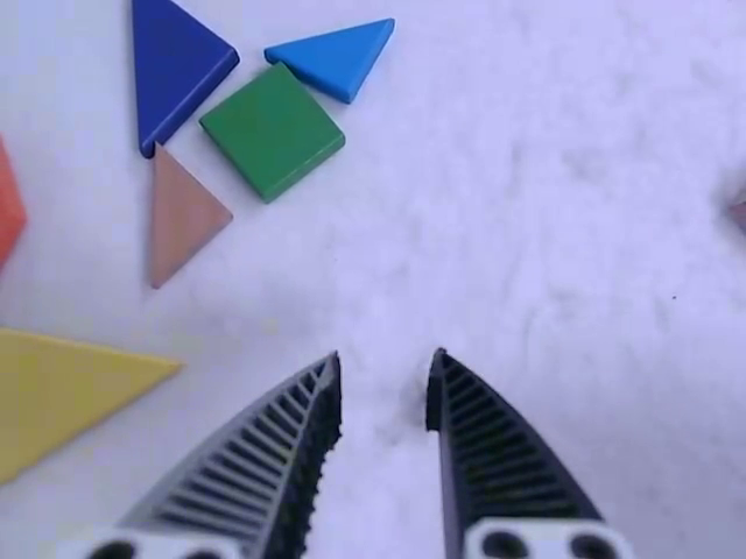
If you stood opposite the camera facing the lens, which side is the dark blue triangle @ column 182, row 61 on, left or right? right
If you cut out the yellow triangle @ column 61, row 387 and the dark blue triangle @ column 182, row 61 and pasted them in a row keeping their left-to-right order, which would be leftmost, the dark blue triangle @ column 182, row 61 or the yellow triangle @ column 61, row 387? the yellow triangle
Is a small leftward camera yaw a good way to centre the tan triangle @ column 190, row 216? yes
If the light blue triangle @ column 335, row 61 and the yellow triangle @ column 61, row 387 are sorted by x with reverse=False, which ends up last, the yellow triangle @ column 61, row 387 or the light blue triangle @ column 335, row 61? the light blue triangle
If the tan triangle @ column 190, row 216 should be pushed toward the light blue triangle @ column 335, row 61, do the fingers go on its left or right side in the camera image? left
